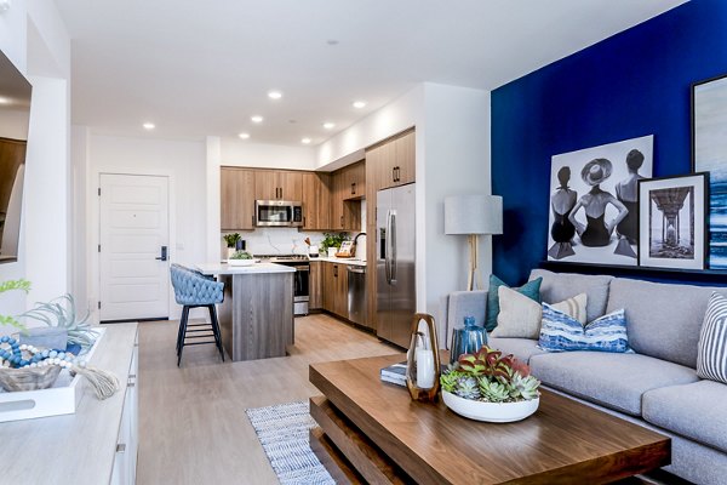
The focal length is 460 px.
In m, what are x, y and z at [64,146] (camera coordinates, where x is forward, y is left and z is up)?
(3.07, 1.98, 0.64)

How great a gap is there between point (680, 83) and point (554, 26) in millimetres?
908

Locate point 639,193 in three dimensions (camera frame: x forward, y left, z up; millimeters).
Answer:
(3277, -1953, 348)

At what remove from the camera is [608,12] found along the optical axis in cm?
308

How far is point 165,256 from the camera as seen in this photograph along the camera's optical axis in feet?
22.1

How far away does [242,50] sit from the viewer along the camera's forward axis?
3.62 m

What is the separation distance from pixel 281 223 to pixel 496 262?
142 inches

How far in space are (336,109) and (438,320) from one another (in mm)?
2656

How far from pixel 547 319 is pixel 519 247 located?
4.81 ft

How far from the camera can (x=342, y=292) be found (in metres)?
6.40

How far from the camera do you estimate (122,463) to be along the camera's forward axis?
4.62 ft

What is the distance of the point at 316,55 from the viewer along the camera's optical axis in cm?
374

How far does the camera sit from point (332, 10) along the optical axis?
3.01 meters

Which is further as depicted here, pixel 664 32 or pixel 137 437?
pixel 664 32

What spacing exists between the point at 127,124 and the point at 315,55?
11.1 ft

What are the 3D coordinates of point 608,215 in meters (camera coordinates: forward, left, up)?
(3.52, -1.87, 0.21)

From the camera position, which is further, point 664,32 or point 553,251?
point 553,251

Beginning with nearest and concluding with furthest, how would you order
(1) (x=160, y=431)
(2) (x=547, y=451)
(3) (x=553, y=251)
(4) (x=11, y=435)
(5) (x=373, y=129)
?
(4) (x=11, y=435) → (2) (x=547, y=451) → (1) (x=160, y=431) → (3) (x=553, y=251) → (5) (x=373, y=129)

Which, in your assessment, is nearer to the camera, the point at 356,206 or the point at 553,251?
the point at 553,251

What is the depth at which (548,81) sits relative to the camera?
4.05 m

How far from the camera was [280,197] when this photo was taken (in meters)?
7.18

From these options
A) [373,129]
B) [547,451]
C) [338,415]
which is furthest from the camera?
[373,129]

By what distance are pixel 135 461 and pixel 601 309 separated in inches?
116
